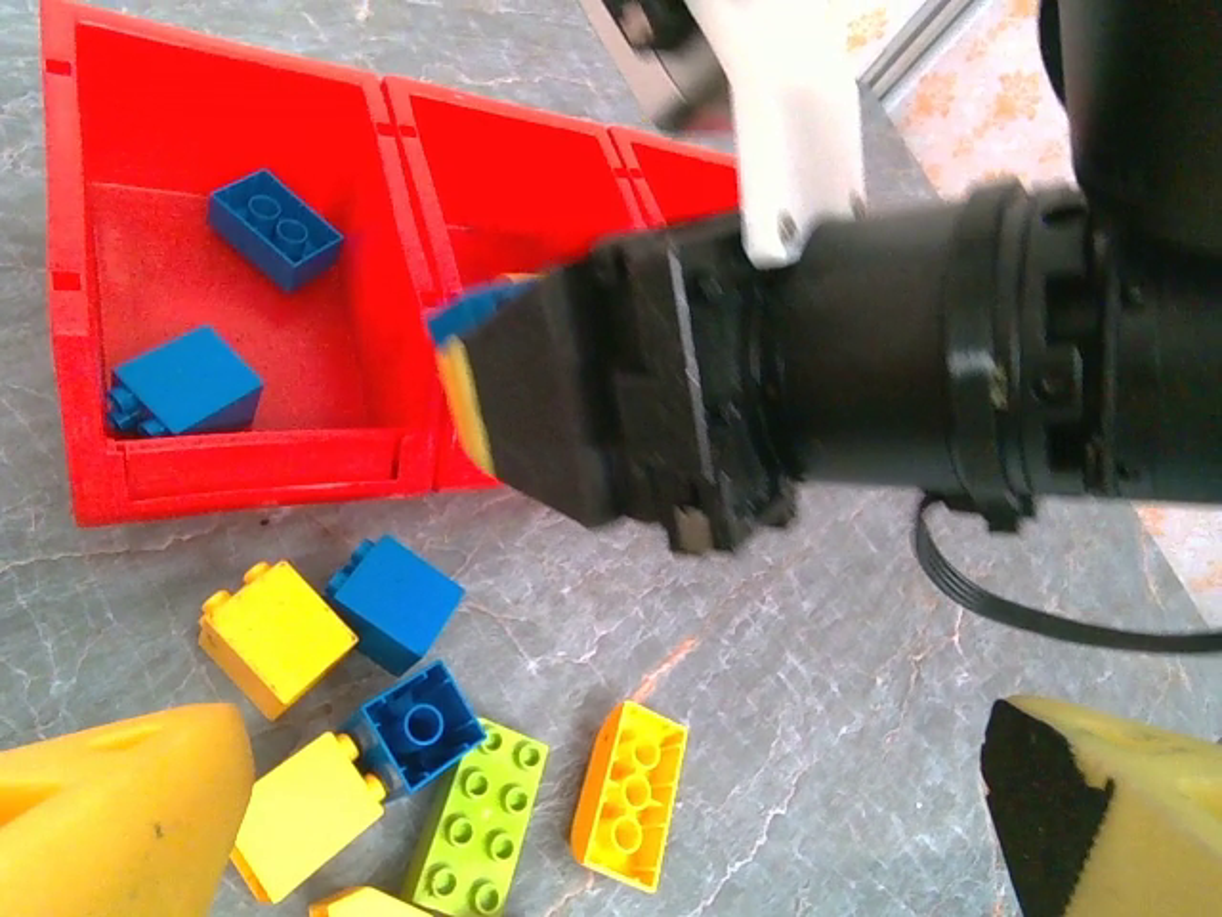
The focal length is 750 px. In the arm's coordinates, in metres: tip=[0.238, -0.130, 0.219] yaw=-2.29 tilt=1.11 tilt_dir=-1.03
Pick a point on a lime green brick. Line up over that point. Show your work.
Lime green brick: at (476, 839)
Spot straight below the gripper: (314, 854)
Error right in the image ≈ 0.056 m
Error up in the image ≈ 0.008 m
Image right, in the arm's axes = (cos(yaw), sin(yaw)) = (cos(-2.29), sin(-2.29)) = (-0.659, -0.752)
Image up, in the arm's axes = (-sin(yaw), cos(yaw)) = (0.752, -0.659)
Move = error right * image right + error up * image up = 0.056 * (-0.659, -0.752) + 0.008 * (0.752, -0.659) = (-0.031, -0.047) m
Target = tip + move = (0.238, -0.130) + (-0.031, -0.047) = (0.207, -0.177) m
Length of the move = sqrt((-0.031)^2 + (-0.047)^2) = 0.056 m
Lined up before the move (within 0.02 m)? 0.056 >= 0.02, so no
